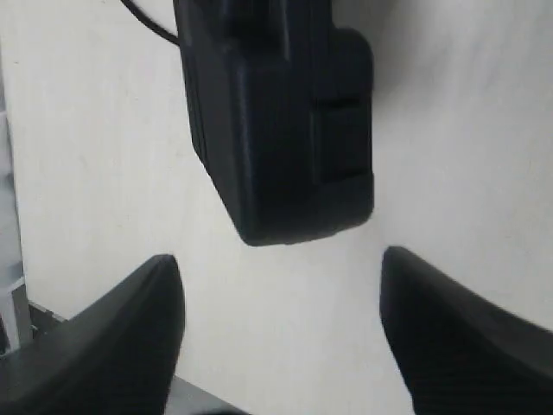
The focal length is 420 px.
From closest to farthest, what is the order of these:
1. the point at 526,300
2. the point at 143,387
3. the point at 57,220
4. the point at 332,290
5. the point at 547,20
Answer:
the point at 143,387 → the point at 547,20 → the point at 526,300 → the point at 332,290 → the point at 57,220

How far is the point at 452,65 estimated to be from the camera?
28.6 cm

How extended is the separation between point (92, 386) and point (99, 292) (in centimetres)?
52.0

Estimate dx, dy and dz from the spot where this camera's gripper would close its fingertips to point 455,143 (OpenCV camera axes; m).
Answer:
(0.125, -0.064, 0.181)

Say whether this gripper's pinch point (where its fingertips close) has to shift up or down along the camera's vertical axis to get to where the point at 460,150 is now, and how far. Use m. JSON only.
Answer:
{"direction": "up", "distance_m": 0.059}

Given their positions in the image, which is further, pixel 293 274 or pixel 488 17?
pixel 293 274

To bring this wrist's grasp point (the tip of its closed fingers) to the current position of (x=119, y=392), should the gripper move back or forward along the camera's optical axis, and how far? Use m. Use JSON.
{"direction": "back", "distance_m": 0.040}

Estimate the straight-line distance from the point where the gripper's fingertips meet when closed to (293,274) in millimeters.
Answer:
285

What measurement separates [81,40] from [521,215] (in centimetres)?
41.2

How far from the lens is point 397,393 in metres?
0.392

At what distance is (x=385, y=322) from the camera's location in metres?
0.114

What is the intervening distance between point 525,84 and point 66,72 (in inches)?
16.21

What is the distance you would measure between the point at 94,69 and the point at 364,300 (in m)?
0.339

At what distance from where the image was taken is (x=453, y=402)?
77 millimetres

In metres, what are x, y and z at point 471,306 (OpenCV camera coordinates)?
(0.038, 0.023, 0.083)

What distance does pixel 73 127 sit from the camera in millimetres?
463

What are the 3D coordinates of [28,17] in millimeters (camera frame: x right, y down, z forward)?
(-252, -174, 439)

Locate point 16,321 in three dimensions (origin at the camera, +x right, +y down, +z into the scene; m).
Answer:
(-0.394, 0.203, 0.657)

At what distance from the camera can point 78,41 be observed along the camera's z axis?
1.383ft

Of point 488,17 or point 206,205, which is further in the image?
point 206,205

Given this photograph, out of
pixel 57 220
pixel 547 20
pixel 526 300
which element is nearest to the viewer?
pixel 547 20

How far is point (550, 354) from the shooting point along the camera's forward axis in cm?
6.5

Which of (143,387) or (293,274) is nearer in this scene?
(143,387)

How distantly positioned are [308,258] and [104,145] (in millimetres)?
245

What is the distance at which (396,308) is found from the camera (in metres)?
0.106

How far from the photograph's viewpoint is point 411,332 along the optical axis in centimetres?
9.7

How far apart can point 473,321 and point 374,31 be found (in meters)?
0.263
